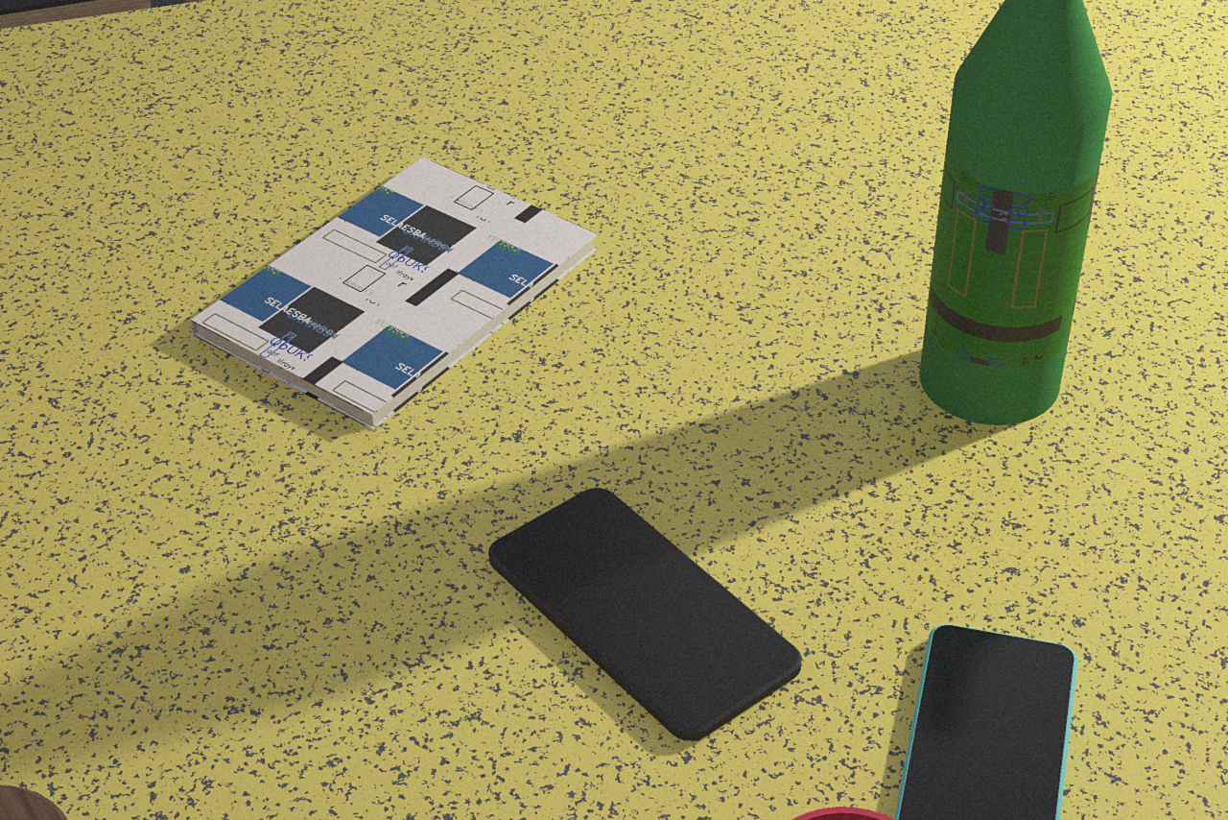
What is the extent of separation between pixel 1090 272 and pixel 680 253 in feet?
0.781

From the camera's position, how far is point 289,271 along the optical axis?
3.864ft

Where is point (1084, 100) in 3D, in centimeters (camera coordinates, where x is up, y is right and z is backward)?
(14.6, 22.2, -96.9)

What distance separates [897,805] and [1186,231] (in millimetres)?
479

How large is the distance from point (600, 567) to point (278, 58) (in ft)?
1.745

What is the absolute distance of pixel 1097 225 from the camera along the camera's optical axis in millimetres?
1225

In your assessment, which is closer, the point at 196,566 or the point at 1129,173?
the point at 196,566

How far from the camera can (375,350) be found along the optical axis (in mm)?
1123

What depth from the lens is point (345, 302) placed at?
1.155 m

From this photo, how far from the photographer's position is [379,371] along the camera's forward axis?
3.643 feet

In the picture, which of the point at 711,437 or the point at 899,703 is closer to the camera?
the point at 899,703

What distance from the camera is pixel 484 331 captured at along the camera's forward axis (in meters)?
1.147

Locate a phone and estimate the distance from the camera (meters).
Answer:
[646, 613], 0.979 meters

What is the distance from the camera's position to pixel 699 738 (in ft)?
3.049

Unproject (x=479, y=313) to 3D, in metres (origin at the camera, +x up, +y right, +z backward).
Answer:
(0.054, -0.075, -1.147)

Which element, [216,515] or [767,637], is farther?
[216,515]

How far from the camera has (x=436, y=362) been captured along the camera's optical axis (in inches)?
43.94

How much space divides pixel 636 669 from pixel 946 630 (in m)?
0.149
